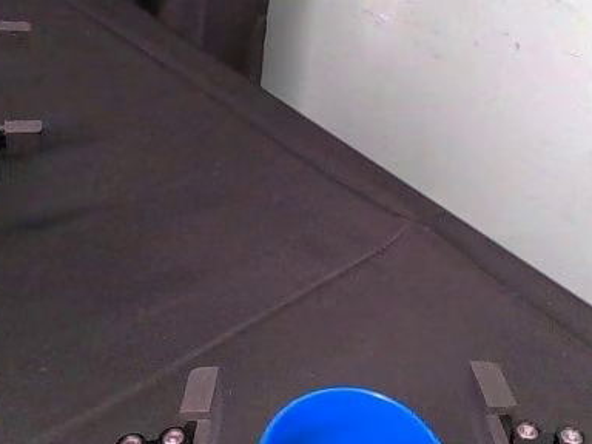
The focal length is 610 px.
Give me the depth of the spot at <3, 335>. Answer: 13.3 inches.
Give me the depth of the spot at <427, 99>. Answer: 30.8 inches.
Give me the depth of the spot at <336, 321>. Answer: 14.7 inches.
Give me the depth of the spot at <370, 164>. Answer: 20.3 inches.
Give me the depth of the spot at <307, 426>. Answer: 9.2 inches.
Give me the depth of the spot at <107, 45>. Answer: 25.2 inches.
